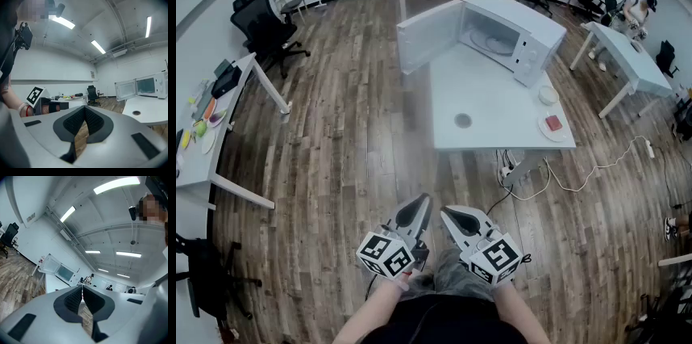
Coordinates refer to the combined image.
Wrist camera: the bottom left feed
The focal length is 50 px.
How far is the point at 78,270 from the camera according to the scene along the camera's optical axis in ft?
16.162

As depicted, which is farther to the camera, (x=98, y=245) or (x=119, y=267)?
(x=119, y=267)

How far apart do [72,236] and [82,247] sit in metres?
1.125

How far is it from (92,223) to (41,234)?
10.205ft

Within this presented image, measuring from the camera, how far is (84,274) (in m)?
5.659

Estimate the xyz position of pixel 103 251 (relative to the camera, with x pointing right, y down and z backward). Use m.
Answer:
(1.607, -0.703, -3.990)

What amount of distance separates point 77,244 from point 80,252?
887mm

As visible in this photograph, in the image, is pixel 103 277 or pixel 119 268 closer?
pixel 119 268

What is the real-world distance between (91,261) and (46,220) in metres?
5.549

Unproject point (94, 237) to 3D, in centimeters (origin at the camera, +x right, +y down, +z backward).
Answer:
(75.2, -152.7, -317.3)

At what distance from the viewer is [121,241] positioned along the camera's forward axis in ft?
7.992

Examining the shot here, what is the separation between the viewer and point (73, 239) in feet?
11.672

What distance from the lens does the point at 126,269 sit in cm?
405.5

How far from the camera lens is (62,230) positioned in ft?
9.277

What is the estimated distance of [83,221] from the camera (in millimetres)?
2333

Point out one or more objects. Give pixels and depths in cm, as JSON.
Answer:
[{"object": "door", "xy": [54, 268], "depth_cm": 69.5}]

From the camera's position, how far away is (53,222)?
2.628m
